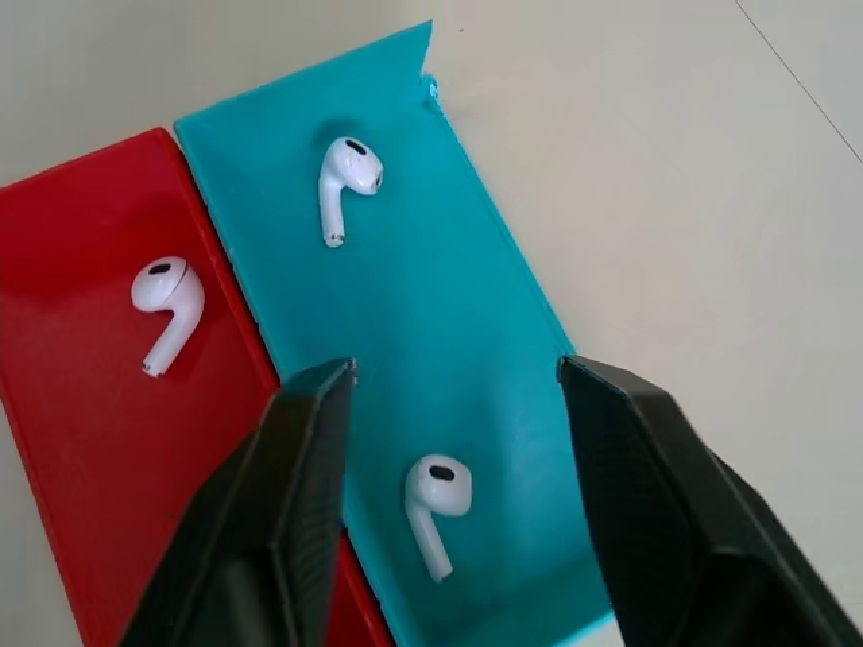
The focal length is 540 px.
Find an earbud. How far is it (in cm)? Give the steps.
Position in the image: (437, 504)
Edge pixels: (421, 553), (448, 457)
Apparent size = √((448 - 421)² + (553 - 457)²) = 100 px
Real size ≈ 2.7 cm
Depth = focal length × real size / apparent size = 540 × 2.7 / 100 = 14.6 cm
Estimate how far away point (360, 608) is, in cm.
13.1
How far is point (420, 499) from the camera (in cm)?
14.9
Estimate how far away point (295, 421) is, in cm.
7.3
